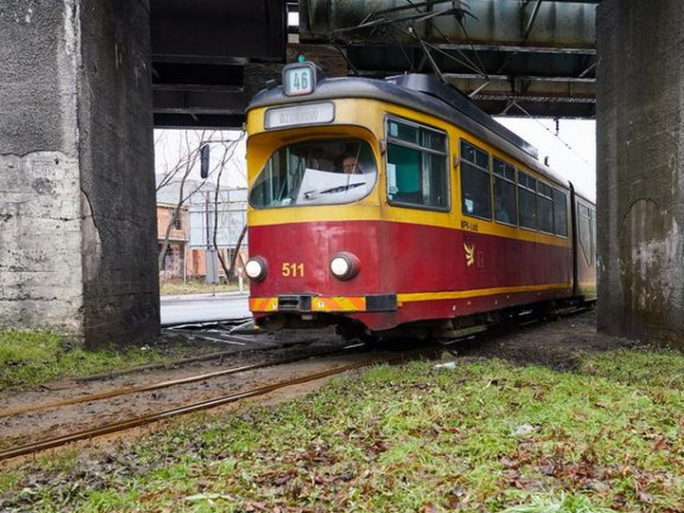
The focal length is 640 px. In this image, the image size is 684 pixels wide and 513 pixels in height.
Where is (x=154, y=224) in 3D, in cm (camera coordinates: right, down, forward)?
(-303, -53, 1105)

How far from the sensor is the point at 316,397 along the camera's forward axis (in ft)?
19.4

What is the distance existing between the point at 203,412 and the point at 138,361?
321 cm

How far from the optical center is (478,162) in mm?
9452

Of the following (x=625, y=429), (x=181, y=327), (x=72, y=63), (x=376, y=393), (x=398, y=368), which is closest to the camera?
(x=625, y=429)

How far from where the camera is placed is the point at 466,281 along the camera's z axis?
8.94m

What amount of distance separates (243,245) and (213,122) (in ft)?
112

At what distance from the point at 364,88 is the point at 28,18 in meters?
4.45

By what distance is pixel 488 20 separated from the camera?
12.3m

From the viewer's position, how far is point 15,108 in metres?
8.73

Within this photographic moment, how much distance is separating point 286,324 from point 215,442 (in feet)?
12.7

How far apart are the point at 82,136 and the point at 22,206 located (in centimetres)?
114

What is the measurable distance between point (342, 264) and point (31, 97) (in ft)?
15.0

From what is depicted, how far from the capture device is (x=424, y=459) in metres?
3.80

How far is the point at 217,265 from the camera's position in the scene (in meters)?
47.7

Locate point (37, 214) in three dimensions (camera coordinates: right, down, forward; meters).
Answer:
(-3.78, -0.52, 8.70)

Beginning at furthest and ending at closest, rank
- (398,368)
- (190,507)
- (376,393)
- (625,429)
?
(398,368), (376,393), (625,429), (190,507)

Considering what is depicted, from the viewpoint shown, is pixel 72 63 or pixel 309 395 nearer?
pixel 309 395

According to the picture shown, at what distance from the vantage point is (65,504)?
3.46 metres

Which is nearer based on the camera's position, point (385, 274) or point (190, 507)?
point (190, 507)

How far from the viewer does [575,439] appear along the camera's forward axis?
401 centimetres

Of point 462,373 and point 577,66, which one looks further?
point 577,66

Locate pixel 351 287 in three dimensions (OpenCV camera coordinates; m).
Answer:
(0.13, 0.37, 7.63)
